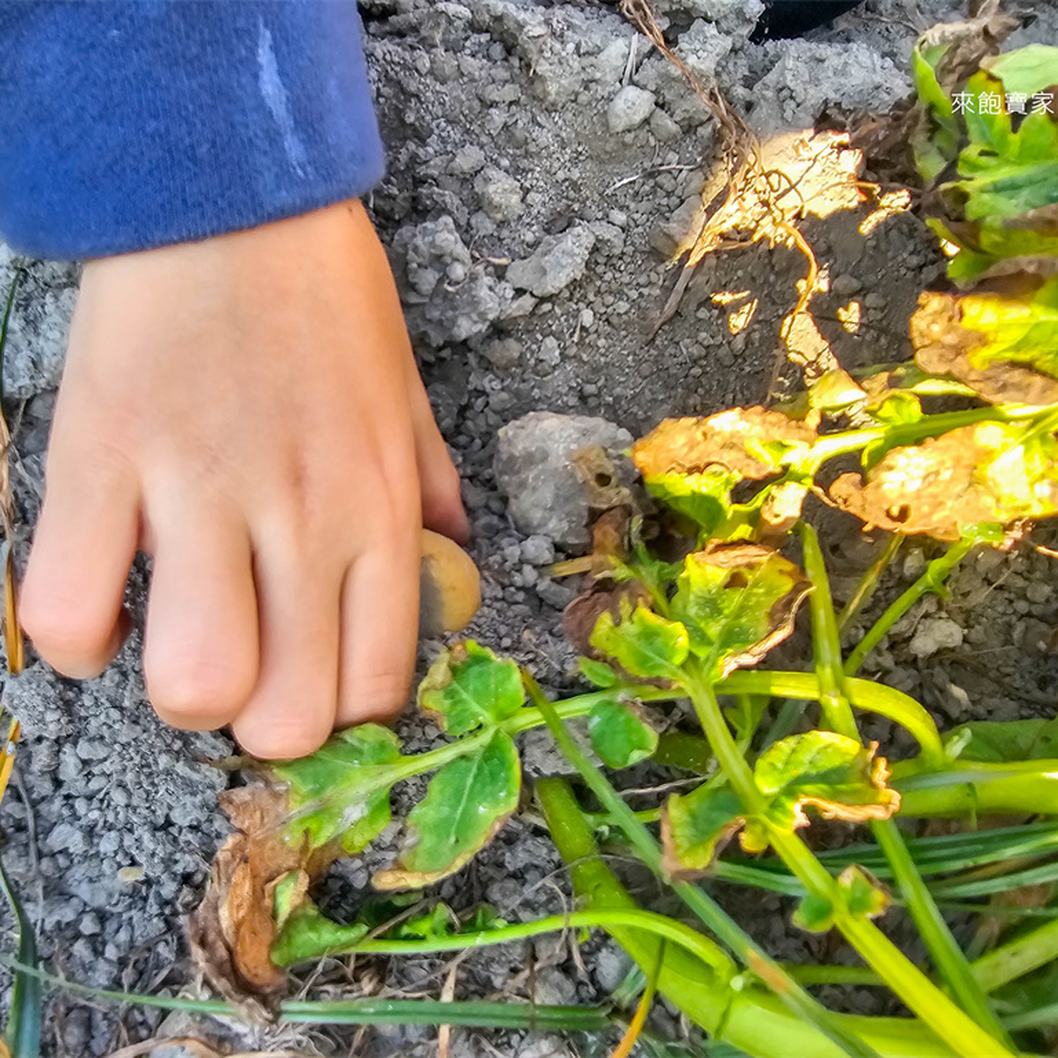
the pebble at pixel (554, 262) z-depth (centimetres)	32.6
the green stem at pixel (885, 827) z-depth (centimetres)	26.6
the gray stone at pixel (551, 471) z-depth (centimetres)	30.9
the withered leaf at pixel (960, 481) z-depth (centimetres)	26.4
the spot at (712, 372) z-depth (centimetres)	33.1
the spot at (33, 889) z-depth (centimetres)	30.4
